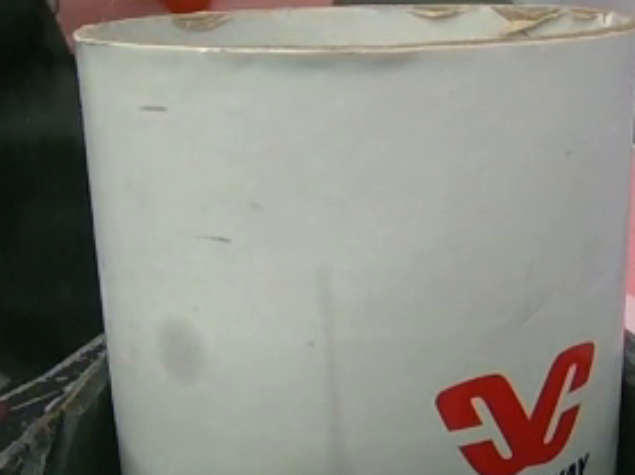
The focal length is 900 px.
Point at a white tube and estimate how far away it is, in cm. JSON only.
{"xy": [365, 205], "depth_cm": 7.7}
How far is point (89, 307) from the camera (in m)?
0.21
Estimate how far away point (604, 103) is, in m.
0.09
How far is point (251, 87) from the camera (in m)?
0.07
